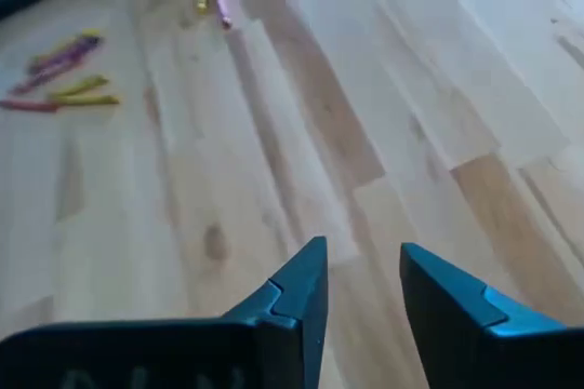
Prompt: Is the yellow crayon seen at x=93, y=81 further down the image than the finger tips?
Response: No

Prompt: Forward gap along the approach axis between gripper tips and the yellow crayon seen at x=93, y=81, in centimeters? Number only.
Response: 31.5

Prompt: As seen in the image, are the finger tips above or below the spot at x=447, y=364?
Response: Above

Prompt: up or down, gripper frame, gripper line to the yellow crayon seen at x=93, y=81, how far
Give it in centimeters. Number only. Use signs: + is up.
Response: 3.8

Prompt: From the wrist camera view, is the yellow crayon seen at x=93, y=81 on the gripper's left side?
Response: Yes

